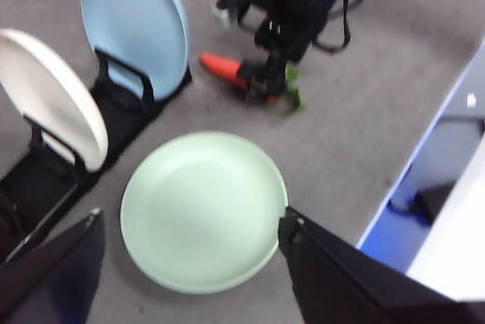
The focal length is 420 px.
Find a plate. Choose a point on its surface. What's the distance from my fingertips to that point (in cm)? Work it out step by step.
Where the fingertips would meet: pixel (193, 222), depth ≈ 13.3 cm
Plate: pixel (206, 199), depth ≈ 52.3 cm
Forward = object depth - fingertip depth = 52.3 - 13.3 = 39.0 cm
Right of the fingertips ≈ 1.6 cm
Down from the fingertips ≈ 5.0 cm
Total distance = √(forward² + right² + down²) = √(39.0² + 1.6² + 5.0²) = 39.4 cm
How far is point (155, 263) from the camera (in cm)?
49.2
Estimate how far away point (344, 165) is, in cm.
52.0
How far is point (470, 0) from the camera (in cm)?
61.8
